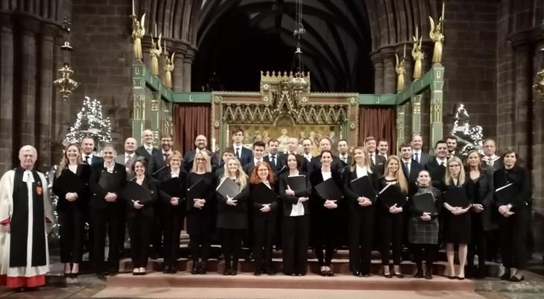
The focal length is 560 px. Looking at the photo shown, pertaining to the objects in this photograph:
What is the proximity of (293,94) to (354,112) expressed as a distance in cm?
137

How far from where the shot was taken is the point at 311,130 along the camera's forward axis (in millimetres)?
12008

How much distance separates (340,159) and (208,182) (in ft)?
5.84

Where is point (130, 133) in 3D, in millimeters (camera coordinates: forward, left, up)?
(12125, 3089, 357)

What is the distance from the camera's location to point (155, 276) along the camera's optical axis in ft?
21.2

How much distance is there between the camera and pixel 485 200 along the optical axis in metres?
6.50

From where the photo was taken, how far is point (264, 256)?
21.6 ft

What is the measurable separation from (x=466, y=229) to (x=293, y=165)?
6.88ft

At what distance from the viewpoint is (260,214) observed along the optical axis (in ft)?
21.0

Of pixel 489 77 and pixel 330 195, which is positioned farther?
pixel 489 77

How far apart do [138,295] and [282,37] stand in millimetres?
23278

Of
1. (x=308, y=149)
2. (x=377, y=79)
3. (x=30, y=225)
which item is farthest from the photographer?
(x=377, y=79)

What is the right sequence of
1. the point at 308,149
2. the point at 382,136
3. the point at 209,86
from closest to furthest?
1. the point at 308,149
2. the point at 382,136
3. the point at 209,86

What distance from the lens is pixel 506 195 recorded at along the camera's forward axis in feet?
21.6

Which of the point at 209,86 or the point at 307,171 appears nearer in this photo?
the point at 307,171

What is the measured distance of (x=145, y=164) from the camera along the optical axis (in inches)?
261

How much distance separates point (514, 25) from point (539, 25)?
83 cm

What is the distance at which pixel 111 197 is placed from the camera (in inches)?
249

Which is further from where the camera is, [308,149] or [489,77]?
[489,77]

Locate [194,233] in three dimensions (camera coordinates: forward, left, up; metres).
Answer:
(6.45, 0.89, -0.97)

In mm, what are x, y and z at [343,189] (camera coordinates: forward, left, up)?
(6484, -837, -460)

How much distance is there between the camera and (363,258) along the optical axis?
6.51m

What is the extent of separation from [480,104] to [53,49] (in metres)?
8.99
